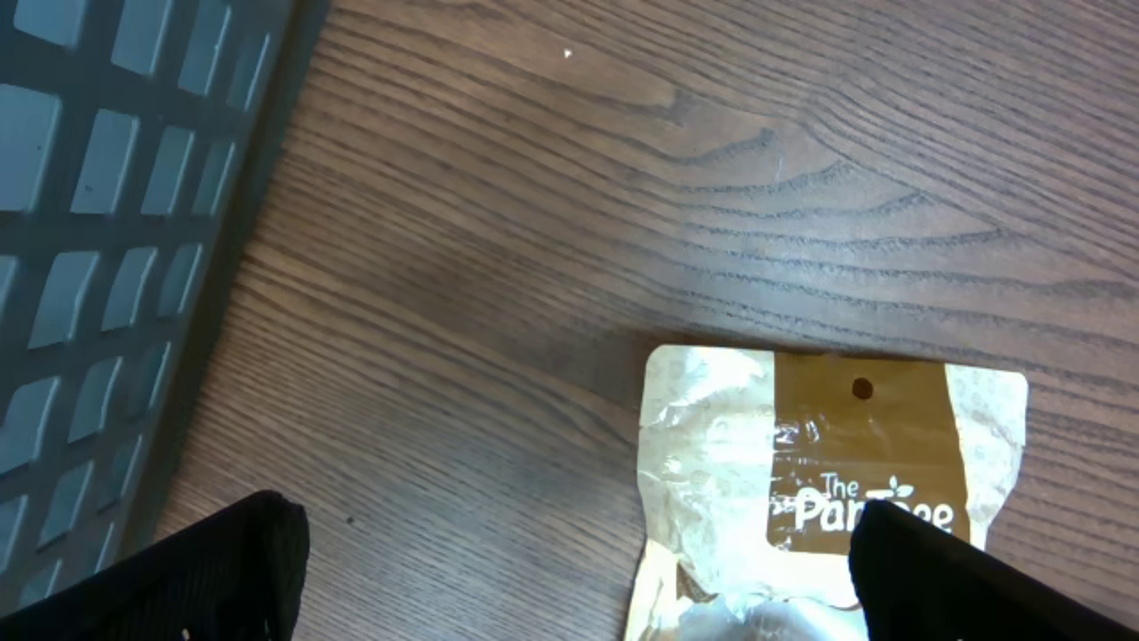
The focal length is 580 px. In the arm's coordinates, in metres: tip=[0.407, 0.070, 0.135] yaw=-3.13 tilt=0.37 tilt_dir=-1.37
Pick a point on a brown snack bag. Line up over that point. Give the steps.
Brown snack bag: pixel (789, 437)
Going straight down, the gripper lands at: (594, 372)
Offset right in the image ≈ 0.066 m
Offset up in the image ≈ -0.013 m
Image right, in the arm's axes = (cos(yaw), sin(yaw)) = (cos(-3.13), sin(-3.13)) = (-1.000, -0.012)
Image up, in the arm's axes = (-sin(yaw), cos(yaw)) = (0.012, -1.000)
Move = offset right × image right + offset up × image up = 0.066 × (-1.000, -0.012) + (-0.013) × (0.012, -1.000) = (-0.066, 0.012) m
Goal = tip + move = (0.407, 0.070) + (-0.066, 0.012) = (0.341, 0.082) m
Length of the move = √((-0.066)² + 0.012²) = 0.067 m
Lined up before moving (within 0.02 m)? 0.067 ≥ 0.02, so no
